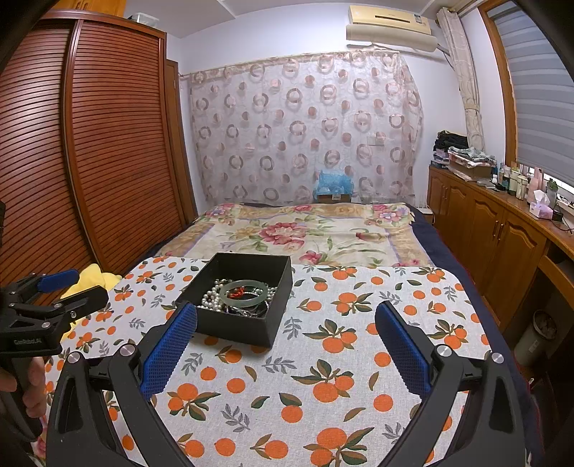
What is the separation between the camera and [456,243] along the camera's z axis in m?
1.356

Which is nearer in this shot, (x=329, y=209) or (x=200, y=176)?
(x=329, y=209)

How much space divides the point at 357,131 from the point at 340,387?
2.064 meters

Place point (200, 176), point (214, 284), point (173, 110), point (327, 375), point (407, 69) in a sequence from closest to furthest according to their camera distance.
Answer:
point (327, 375) < point (214, 284) < point (407, 69) < point (173, 110) < point (200, 176)

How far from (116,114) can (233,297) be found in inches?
43.75

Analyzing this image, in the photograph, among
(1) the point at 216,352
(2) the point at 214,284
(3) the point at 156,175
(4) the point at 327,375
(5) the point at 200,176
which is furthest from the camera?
(5) the point at 200,176

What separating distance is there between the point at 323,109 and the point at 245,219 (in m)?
1.276

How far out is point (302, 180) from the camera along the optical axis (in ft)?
6.867

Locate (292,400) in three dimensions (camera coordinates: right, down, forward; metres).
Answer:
(0.007, 0.163, 0.186)

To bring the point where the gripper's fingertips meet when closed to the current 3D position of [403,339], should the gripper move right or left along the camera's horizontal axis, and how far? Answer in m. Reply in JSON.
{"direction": "right", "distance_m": 0.048}

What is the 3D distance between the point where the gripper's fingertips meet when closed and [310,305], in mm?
192

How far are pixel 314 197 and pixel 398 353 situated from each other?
204.0cm

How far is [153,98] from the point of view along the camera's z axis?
933 millimetres

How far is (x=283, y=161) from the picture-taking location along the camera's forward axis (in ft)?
6.672

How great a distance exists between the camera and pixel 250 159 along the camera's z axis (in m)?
2.066

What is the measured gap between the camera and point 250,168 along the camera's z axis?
210.9cm

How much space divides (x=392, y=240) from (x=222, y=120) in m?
1.907

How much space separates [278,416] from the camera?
170 millimetres

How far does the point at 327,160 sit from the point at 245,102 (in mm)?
985

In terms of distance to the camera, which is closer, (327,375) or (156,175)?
(327,375)

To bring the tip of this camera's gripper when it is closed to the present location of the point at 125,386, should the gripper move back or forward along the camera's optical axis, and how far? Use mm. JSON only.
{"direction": "back", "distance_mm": 83}

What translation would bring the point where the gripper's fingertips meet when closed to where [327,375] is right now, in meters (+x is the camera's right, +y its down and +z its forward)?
(0.044, 0.109, 0.080)

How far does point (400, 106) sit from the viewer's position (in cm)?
154.2

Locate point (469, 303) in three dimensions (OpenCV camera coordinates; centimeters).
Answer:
(28.8, 9.5, 24.8)

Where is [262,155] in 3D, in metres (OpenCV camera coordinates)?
(-0.224, -0.846, 2.032)

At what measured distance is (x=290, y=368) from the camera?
223mm

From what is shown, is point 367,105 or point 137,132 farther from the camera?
point 367,105
